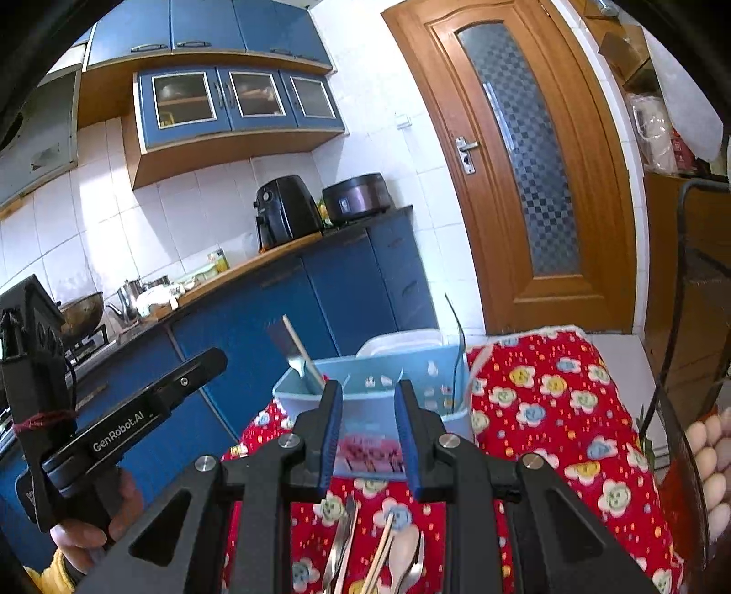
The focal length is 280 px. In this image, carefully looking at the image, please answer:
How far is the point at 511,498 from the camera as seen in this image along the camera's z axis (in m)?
0.062

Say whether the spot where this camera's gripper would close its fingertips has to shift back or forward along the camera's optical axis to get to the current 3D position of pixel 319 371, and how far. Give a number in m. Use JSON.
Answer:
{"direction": "forward", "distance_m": 0.183}

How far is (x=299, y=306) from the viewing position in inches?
33.78

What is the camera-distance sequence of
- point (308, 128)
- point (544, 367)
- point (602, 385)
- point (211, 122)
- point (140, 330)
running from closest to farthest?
point (602, 385)
point (544, 367)
point (140, 330)
point (211, 122)
point (308, 128)

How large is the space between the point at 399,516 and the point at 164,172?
131.5cm

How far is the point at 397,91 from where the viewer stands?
1077mm

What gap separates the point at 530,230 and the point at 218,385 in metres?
1.361

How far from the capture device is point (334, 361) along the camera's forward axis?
12.04 inches

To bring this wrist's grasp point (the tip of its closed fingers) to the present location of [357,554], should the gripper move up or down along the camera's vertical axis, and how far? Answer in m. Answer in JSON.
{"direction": "down", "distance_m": 0.191}

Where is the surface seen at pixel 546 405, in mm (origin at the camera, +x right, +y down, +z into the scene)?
(229, 112, 291)

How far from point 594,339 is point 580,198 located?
697mm

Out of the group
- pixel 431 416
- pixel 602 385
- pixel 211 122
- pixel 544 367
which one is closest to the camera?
pixel 431 416

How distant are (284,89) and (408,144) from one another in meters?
0.694

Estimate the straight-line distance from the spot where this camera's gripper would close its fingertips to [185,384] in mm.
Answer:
115

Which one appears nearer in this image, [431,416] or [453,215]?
[431,416]

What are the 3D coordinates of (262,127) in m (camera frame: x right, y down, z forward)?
(-0.440, -0.798, 0.920)

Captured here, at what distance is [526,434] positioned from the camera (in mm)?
270

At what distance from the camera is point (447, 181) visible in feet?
4.010

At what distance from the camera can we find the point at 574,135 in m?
0.754

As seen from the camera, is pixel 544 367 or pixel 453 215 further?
pixel 453 215

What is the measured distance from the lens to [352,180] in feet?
3.863

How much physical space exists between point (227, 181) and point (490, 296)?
1448mm

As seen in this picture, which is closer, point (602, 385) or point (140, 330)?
point (602, 385)

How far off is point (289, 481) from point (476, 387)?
1.196ft

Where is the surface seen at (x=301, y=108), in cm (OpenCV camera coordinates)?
(-32.2, -102.8, 107.3)

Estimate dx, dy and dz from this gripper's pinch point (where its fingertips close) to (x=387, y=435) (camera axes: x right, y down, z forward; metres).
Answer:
(0.017, 0.070, 0.109)

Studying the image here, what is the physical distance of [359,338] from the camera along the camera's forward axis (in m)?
1.089
